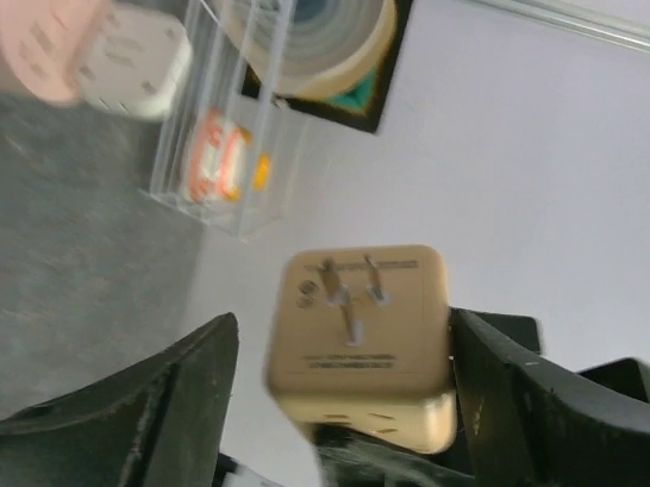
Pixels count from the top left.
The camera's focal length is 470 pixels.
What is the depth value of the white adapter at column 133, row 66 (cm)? 27.1 centimeters.
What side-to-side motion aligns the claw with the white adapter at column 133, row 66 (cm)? Left by 12.4 centimeters.
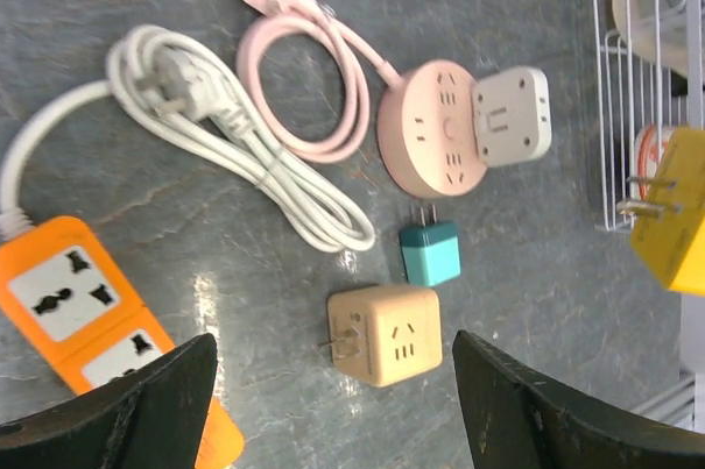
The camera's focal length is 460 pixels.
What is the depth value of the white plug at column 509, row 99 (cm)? 32.4 centimeters.
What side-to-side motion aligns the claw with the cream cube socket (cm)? Right by 3.0 centimeters.
